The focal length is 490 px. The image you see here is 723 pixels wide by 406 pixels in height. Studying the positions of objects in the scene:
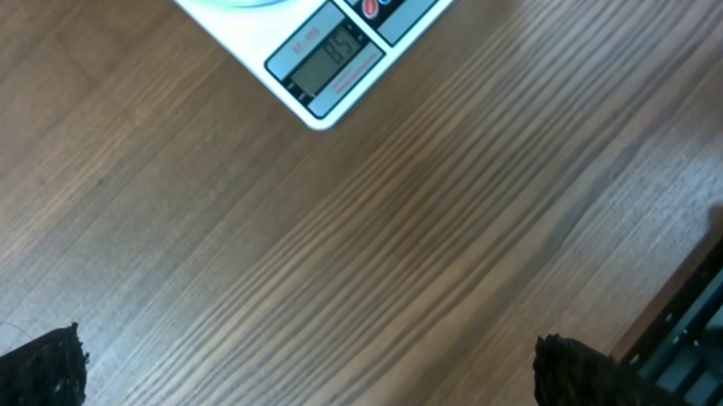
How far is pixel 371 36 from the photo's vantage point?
0.334 m

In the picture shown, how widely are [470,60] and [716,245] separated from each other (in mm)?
223

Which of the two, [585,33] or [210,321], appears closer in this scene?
[210,321]

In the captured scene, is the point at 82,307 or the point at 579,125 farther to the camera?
the point at 579,125

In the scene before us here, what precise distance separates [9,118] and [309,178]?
0.211 meters

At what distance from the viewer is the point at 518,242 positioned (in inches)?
13.98

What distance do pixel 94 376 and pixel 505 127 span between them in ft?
1.085

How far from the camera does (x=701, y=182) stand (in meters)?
0.376

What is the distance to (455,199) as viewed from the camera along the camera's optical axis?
35.1cm

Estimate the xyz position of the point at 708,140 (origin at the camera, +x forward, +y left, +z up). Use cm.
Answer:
(37.9, -25.6, 4.7)

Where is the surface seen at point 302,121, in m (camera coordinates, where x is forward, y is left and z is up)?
(0.340, 0.042, 0.058)

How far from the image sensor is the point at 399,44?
1.111ft

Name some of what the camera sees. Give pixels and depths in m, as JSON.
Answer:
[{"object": "scale", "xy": [351, 42], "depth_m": 0.331}]

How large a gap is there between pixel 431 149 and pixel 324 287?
4.84 inches

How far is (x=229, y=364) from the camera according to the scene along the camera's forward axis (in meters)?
0.324

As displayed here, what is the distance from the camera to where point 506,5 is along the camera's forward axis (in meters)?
0.367

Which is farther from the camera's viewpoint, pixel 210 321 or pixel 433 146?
pixel 433 146

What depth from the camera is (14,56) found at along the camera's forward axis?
318 mm
